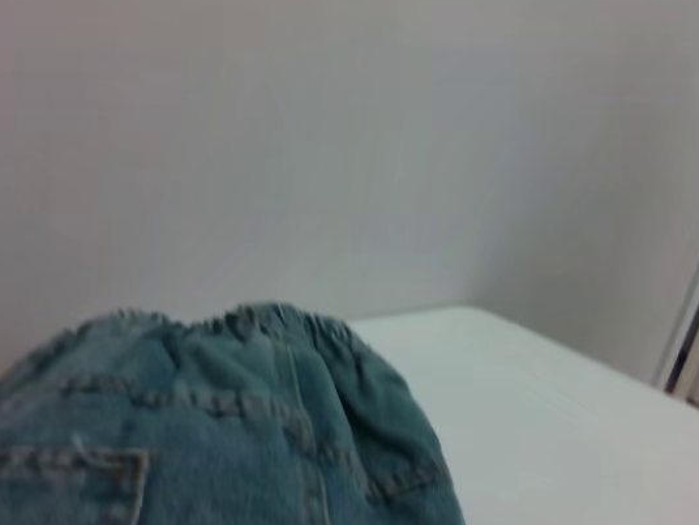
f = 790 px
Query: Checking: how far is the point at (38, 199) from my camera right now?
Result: 38.0 centimeters
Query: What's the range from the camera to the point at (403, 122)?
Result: 57.2 centimeters
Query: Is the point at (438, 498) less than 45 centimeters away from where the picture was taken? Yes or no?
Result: yes
